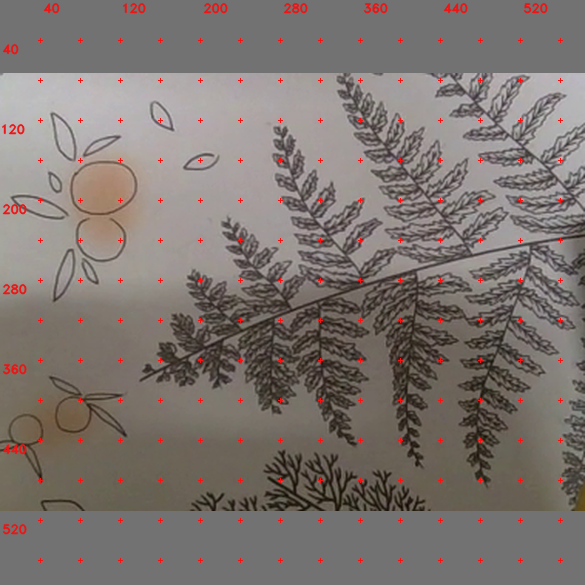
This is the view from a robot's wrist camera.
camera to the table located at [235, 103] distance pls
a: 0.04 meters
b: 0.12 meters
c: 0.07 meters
b
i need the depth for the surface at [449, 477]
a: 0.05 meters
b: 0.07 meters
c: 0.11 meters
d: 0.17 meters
c
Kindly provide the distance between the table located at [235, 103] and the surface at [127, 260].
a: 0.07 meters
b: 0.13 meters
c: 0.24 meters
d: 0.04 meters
d
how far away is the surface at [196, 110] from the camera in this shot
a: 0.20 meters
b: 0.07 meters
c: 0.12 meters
c
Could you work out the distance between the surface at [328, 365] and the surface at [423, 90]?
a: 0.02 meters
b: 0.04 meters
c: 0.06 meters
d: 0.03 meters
c
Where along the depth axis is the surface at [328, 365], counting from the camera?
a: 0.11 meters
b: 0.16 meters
a
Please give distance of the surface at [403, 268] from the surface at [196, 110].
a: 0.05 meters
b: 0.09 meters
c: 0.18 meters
a
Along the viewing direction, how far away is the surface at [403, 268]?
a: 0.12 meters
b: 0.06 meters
a
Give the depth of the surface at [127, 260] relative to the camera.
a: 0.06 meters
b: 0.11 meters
b
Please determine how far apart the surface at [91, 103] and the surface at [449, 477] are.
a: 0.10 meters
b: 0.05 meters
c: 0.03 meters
a
